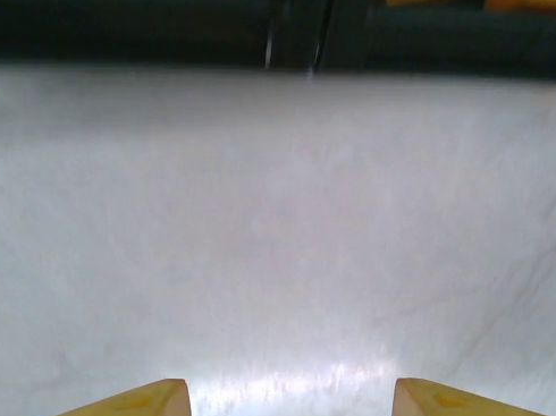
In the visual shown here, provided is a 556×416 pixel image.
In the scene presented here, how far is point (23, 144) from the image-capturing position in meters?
0.172

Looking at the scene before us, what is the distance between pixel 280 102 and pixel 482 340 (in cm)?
14.8

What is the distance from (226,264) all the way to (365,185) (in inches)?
2.71

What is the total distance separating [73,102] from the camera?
17.3cm

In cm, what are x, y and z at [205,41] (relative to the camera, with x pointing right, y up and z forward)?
(-2.2, 5.2, 14.1)

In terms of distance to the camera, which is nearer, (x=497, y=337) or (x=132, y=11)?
(x=132, y=11)

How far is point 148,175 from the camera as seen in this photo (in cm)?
18.0

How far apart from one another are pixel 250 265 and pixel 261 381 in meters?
0.054

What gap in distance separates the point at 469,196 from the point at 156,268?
141 millimetres

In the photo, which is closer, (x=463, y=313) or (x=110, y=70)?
(x=110, y=70)

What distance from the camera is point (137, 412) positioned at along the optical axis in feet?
0.241

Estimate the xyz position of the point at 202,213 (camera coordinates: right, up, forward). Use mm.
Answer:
(-31, -3, 185)

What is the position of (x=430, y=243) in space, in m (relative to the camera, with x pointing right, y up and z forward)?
(0.070, -0.016, 0.200)

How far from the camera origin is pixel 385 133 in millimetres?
191

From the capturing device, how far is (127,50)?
0.142 m

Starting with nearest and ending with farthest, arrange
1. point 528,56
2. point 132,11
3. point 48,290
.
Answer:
1. point 132,11
2. point 528,56
3. point 48,290

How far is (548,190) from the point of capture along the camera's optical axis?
0.675 ft

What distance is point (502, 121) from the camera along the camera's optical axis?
7.81 inches

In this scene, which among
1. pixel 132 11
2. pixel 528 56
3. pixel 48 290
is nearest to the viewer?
pixel 132 11

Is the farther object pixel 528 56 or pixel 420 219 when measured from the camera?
pixel 420 219

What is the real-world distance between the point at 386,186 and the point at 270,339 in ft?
0.277

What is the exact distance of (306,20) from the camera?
0.442ft

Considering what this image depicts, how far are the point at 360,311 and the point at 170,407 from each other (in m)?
0.135
